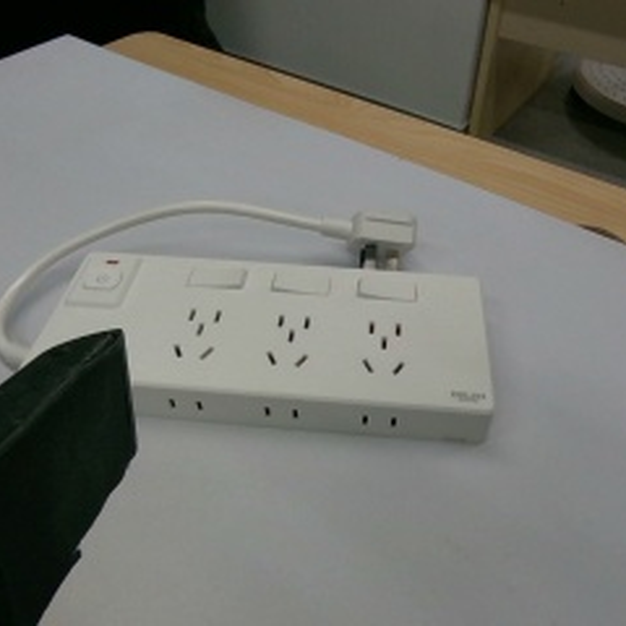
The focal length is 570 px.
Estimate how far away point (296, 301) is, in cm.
28.4
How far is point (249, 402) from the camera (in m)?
0.251
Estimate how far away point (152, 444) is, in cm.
25.5
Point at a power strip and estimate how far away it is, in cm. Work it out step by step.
Position in the image: (290, 345)
Endpoints: (44, 327), (489, 361)
Apparent size = √((489 - 44)² + (361 - 327)²) = 446 px
Actual size ≈ 21.1 cm
Distance from the camera = focal length × actual size / apparent size = 570 × 21.1 / 446 = 27.0 cm
